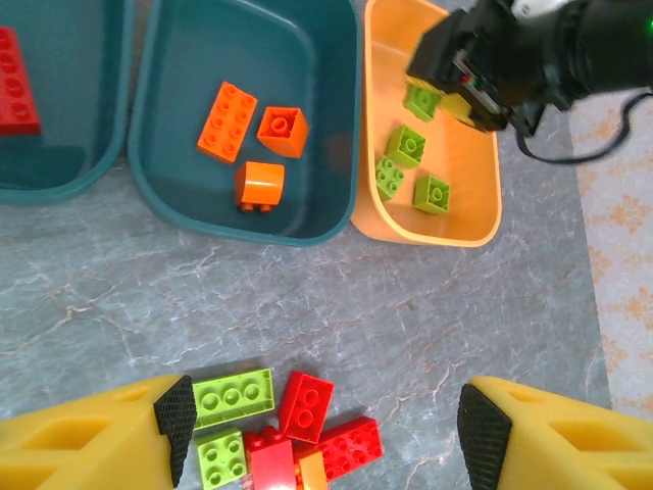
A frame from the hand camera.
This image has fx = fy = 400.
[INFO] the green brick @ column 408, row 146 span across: 3.7 centimeters
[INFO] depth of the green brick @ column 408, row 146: 42.0 centimeters
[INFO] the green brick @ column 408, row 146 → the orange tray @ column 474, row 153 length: 7.5 centimeters
